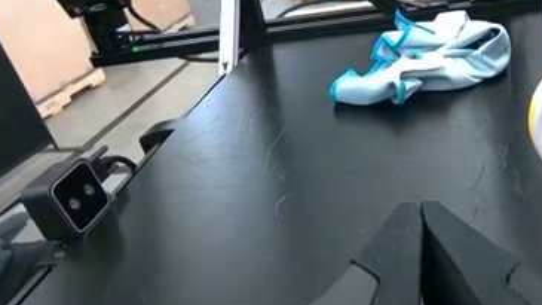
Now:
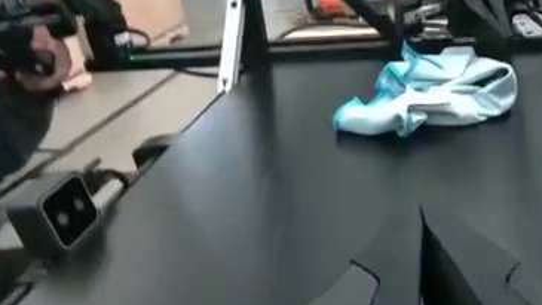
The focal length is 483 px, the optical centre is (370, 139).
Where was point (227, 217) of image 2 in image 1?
[231, 193]
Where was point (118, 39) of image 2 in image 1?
[120, 30]
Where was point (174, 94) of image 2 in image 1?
[185, 84]
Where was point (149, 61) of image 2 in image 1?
[153, 51]
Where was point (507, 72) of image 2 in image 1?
[498, 32]
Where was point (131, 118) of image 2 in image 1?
[146, 111]
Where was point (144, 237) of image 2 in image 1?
[153, 216]
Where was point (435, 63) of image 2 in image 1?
[428, 29]
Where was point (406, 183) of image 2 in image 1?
[402, 149]
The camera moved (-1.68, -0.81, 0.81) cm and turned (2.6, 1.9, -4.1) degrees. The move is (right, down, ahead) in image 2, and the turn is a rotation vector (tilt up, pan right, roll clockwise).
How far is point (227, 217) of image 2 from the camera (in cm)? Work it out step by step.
In image 1: (231, 193)
Lens distortion: small
Without the rotation = (231, 193) rotated by (-2.6, -1.9, 4.1) degrees = (208, 205)
Shift in x = 208 - 227 = -19 px
Pixels from centre = 208 - 370 = -162 px
Depth = (focal length × move right - pixels from centre × move ahead) / shift = (483 × (-1.68) - (-162) × 0.81) / (-19) = (-811.44 - (-131.22)) / (-19) = -680.22 / (-19) = 35.8 cm
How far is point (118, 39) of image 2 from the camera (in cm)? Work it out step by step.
In image 1: (120, 30)
Lens distortion: small
Without the rotation = (120, 30) rotated by (-2.6, -1.9, 4.1) degrees = (110, 33)
Shift in x = 110 - 118 = -8 px, too small to triangulate
Depth ≈ 72.6 cm
